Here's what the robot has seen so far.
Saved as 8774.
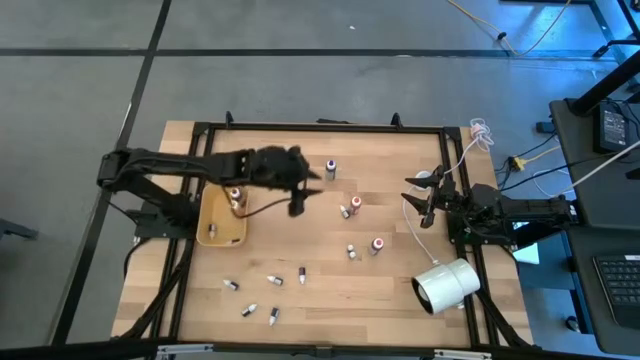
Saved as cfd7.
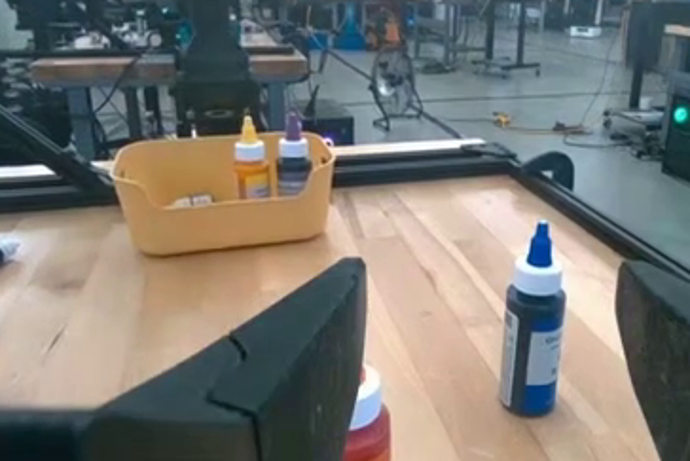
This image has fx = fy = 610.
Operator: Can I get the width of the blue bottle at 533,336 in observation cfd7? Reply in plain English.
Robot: The blue bottle at 533,336 in observation cfd7 has a width of 34 mm.
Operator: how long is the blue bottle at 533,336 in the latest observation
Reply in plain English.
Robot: At full length, the blue bottle at 533,336 in the latest observation measures close to 119 mm.
